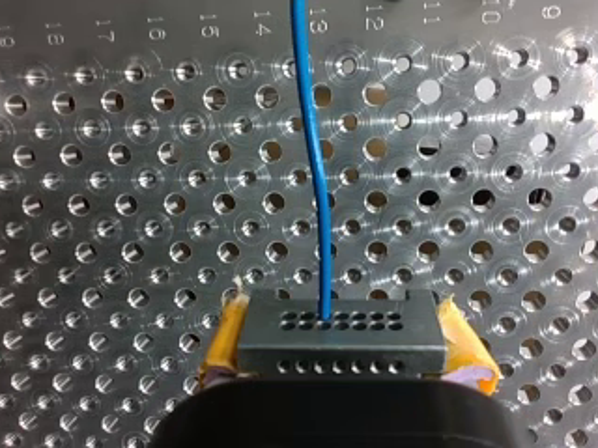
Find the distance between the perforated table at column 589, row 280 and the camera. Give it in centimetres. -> 20.8
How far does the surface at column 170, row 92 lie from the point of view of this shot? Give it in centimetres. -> 22.1
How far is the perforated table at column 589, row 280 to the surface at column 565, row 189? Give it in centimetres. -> 3.7
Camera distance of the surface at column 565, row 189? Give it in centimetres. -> 20.3
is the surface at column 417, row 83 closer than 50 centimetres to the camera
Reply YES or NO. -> YES
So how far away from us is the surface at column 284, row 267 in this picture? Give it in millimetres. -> 227
